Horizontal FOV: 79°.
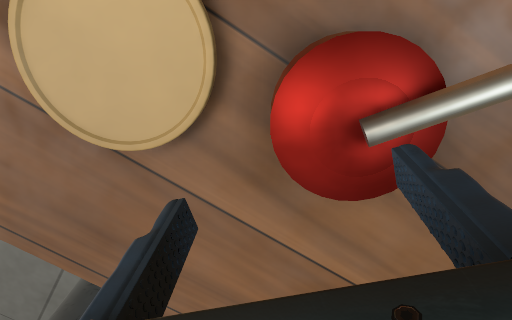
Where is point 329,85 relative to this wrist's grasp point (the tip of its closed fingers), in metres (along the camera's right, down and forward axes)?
(0.023, -0.054, 0.009)

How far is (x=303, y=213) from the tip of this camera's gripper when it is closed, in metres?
0.098

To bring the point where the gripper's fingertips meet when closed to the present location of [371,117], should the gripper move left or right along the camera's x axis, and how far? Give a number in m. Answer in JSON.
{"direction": "right", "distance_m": 0.044}

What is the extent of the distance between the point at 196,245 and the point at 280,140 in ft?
0.432

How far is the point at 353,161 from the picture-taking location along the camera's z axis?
0.573 feet

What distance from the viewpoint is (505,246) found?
7.3 centimetres

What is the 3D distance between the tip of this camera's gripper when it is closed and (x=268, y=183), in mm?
83

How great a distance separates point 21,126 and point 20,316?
1.784 metres

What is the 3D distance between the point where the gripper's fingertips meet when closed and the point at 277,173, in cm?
7.9

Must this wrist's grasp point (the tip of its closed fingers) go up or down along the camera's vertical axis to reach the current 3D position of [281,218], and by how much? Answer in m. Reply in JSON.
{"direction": "down", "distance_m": 0.031}

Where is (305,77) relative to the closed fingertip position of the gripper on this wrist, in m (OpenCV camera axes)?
(0.011, -0.059, 0.014)

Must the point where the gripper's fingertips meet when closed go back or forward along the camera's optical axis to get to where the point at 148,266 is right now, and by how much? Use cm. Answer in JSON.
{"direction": "back", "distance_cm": 3.8}

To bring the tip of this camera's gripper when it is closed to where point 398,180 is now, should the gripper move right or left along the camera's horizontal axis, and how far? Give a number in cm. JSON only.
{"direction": "right", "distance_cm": 4.9}

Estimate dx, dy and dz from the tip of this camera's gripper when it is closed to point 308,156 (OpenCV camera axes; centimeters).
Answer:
(1.5, -1.7, 2.6)

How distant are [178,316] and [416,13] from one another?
0.667ft

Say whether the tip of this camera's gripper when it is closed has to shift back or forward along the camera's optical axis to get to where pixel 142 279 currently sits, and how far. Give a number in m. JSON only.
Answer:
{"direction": "back", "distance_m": 0.043}

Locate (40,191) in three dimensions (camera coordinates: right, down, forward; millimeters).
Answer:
(-173, 25, 248)

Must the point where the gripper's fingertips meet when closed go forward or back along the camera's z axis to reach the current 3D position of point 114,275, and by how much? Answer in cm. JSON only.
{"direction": "back", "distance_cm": 4.0}

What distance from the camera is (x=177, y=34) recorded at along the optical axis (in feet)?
0.611

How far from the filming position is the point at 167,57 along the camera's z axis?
7.55 inches
